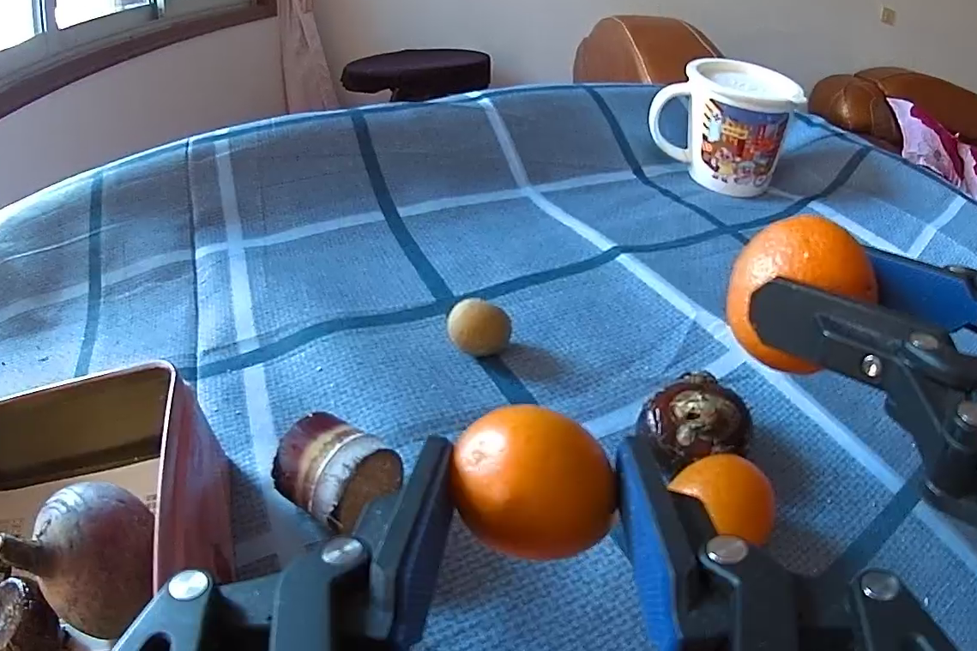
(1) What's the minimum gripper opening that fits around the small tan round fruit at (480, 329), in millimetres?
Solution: 29 mm
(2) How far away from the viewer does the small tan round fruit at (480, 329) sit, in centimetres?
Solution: 22.5 cm from the camera.
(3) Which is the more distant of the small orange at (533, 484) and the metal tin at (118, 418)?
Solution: The metal tin.
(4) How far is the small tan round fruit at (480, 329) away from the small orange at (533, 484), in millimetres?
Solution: Somewhere around 129 mm.
